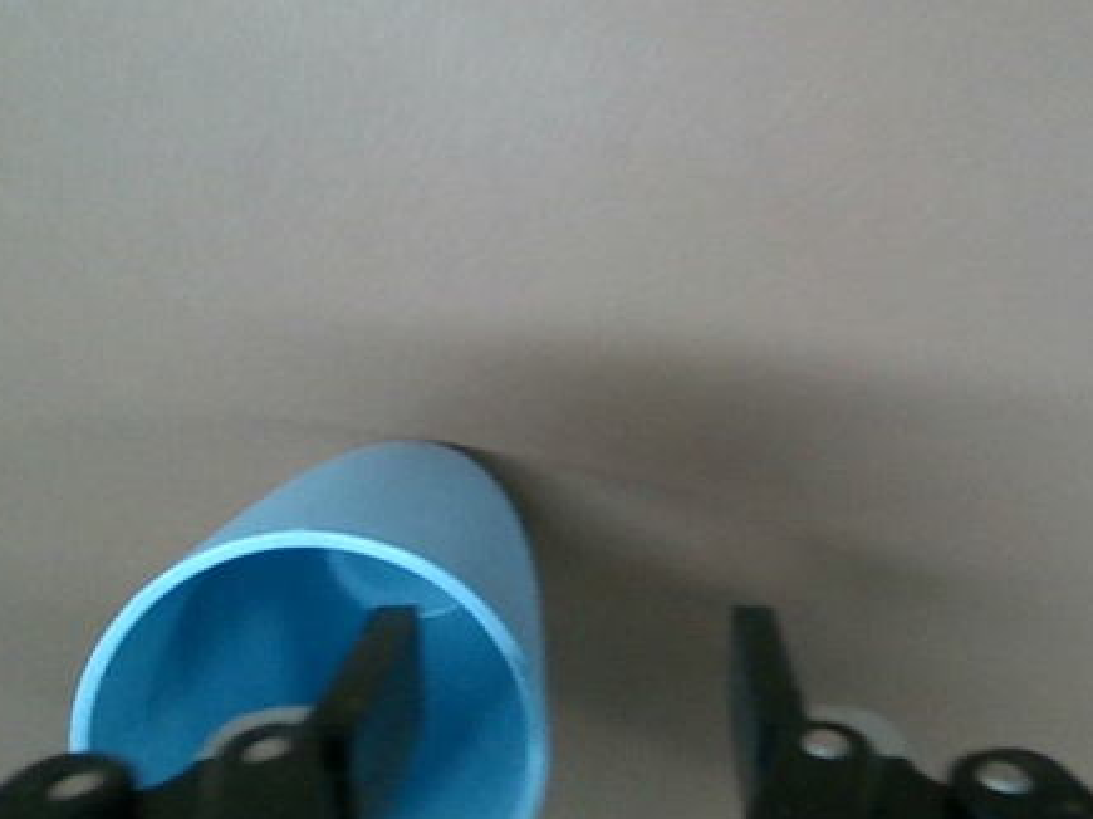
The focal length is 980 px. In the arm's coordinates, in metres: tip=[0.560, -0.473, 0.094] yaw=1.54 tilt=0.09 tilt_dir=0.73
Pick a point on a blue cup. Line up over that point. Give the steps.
Blue cup: pixel (242, 631)
Where the gripper would land: (573, 476)
Gap right in the image ≈ -0.072 m
Gap up in the image ≈ -0.016 m
Image right, in the arm's axes = (cos(yaw), sin(yaw)) = (cos(1.54), sin(1.54)) = (0.031, 1.000)
Image up, in the arm's axes = (-sin(yaw), cos(yaw)) = (-1.000, 0.031)
Move = gap right × image right + gap up × image up = -0.072 × (0.031, 1.000) + (-0.016) × (-1.000, 0.031) = (0.014, -0.072) m
Goal = tip + move = (0.560, -0.473) + (0.014, -0.072) = (0.574, -0.545) m
Length of the move = √(0.014² + (-0.072)²) = 0.073 m
Lined up before the move (within 0.02 m)? 0.073 ≥ 0.02, so no
